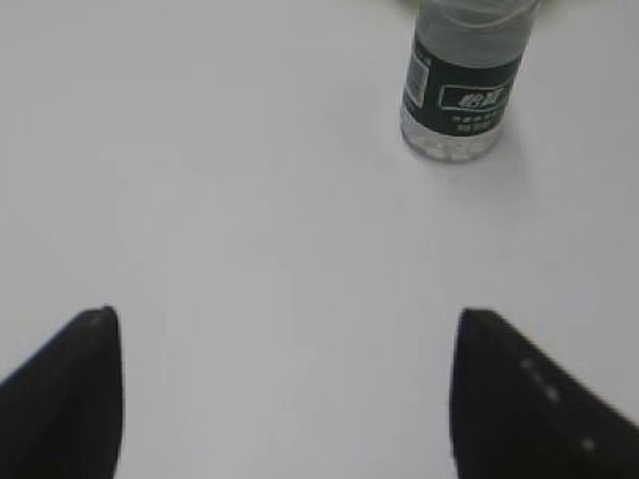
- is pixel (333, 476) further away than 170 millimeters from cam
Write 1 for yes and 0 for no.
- 1
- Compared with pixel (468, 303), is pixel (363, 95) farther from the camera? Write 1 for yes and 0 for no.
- 1
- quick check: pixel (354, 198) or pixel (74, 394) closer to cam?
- pixel (74, 394)
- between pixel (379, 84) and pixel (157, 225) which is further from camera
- pixel (379, 84)
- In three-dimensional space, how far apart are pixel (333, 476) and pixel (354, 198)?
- ~152 millimeters
